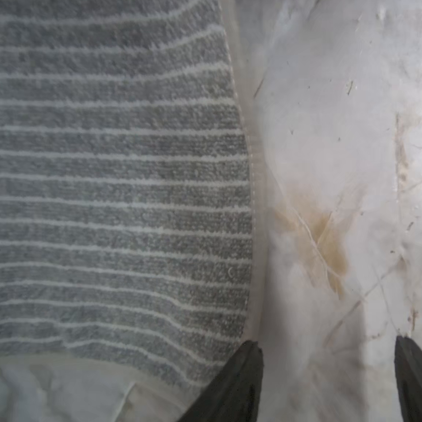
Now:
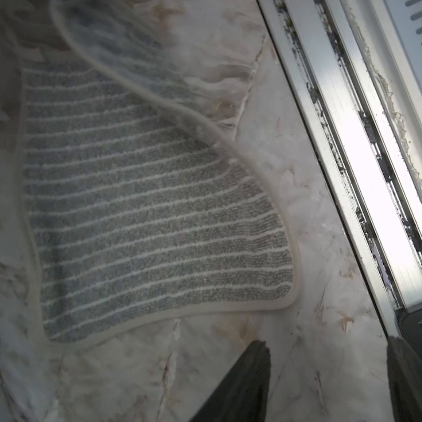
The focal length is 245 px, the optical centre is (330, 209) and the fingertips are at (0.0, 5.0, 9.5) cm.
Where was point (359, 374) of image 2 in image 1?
out of view
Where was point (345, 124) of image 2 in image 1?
out of view
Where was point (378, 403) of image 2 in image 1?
out of view
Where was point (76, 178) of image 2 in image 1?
out of view
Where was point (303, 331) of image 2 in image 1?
[410, 252]
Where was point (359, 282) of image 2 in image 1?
out of view
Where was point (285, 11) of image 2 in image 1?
out of view
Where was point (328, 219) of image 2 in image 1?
out of view
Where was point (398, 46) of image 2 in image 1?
out of view
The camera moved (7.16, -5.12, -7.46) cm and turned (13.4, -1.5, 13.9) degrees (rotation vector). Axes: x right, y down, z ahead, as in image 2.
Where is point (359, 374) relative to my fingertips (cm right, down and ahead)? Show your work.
Match in image 1: out of view, so can't triangulate
Estimated depth ≈ 18.6 cm
Right of the camera ≈ 2.2 cm
Down from the camera ≈ 11.7 cm
Offset = (right, down, depth) − fingertips = (2.2, 11.7, 18.6) − (0.0, 5.0, 9.5) = (2.2, 6.7, 9.1) cm
Would closing now pinch that exact spot? no
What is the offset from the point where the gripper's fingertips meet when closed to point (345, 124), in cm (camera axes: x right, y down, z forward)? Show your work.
Match in image 1: out of view, so can't triangulate
Estimated depth ≈ 19.2 cm
Right of the camera ≈ 1.2 cm
Down from the camera ≈ -6.2 cm
Offset = (right, down, depth) − fingertips = (1.2, -6.2, 19.2) − (0.0, 5.0, 9.5) = (1.2, -11.2, 9.7) cm
Would closing now pinch that exact spot? no
